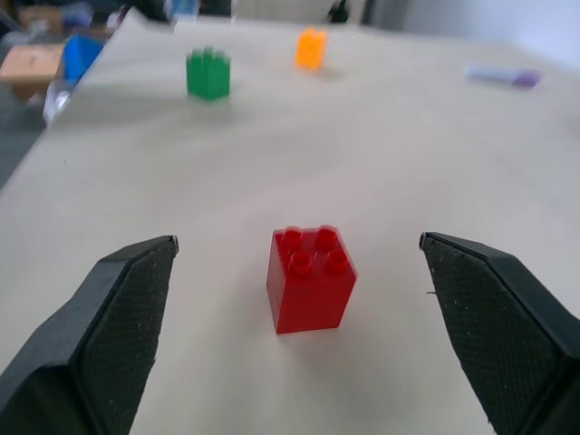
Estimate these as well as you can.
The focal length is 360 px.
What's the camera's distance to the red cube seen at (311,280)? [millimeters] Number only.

147

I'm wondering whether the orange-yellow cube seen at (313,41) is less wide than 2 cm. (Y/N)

N

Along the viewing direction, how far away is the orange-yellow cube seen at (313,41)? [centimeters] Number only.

46.3

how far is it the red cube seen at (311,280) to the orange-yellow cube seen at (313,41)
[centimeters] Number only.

40.6

